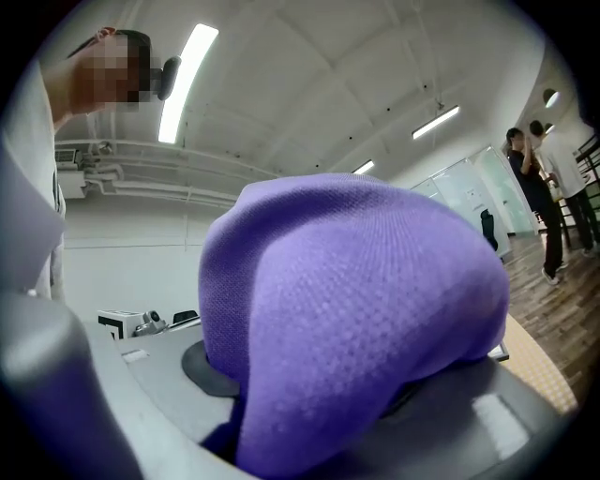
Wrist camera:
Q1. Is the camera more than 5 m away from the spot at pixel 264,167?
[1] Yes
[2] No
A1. 2

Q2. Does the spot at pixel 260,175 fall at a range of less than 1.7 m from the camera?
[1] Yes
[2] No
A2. 2

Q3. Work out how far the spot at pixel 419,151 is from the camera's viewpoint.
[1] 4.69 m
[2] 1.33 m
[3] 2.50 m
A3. 3

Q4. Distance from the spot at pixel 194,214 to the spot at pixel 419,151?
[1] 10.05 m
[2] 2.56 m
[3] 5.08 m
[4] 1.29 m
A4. 3

